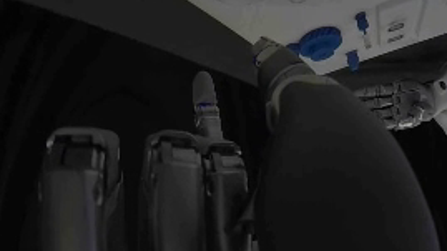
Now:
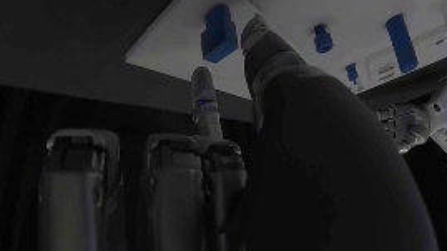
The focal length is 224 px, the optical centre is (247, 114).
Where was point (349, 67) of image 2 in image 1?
[359, 15]
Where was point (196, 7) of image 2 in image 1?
out of view
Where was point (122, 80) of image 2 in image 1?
out of view
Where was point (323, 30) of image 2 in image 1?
out of view
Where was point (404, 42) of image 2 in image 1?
out of view
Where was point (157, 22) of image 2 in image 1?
out of view
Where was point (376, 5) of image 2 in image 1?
out of view
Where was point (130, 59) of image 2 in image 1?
out of view
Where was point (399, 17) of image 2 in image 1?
out of view
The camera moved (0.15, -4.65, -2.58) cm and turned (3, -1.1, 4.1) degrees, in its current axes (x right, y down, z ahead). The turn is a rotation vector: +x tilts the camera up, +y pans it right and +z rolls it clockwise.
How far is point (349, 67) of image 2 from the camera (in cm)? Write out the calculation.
Match in image 1: (359, 15)
Lens distortion: too large to triangulate
Estimated depth ≈ 27.4 cm
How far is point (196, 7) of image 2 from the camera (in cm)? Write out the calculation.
Match in image 1: out of view, so can't triangulate
Estimated depth ≈ 13.7 cm
